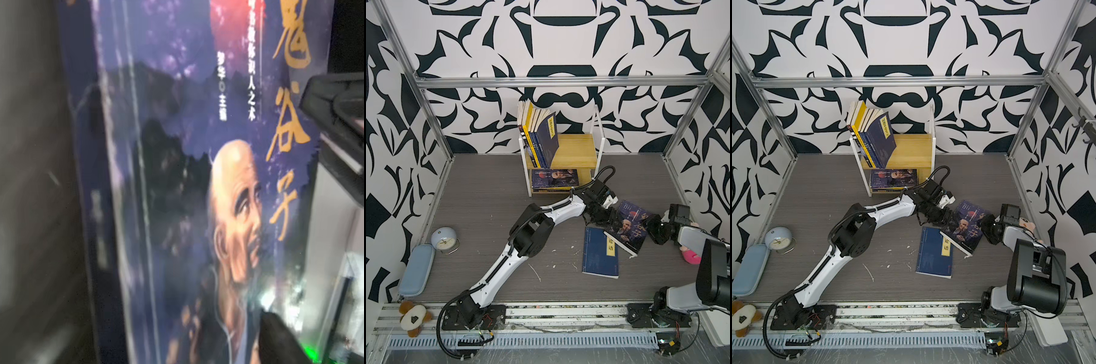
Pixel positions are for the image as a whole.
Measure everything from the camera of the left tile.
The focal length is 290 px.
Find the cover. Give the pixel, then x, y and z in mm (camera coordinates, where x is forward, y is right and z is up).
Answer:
[191,142], at (84, 3, 11)

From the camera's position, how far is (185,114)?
3.14 inches

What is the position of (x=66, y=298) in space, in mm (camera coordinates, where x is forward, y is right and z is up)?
(85, -33, -31)

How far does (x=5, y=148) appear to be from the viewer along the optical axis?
66 millimetres

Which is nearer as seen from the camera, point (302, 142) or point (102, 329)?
point (102, 329)

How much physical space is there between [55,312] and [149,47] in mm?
71

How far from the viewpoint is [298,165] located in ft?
0.523

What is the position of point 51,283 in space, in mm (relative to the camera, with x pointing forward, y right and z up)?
(80, -35, -26)

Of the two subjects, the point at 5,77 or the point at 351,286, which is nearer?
the point at 5,77

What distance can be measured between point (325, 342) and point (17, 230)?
1.134ft

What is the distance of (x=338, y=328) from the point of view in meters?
0.327

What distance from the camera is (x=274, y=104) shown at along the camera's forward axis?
12.5cm

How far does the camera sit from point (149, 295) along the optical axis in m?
0.081

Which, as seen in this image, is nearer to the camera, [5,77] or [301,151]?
[5,77]

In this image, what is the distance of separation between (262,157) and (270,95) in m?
0.025

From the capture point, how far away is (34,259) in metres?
0.076

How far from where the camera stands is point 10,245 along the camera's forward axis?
0.234 feet

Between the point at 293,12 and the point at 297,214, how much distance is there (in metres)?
0.101
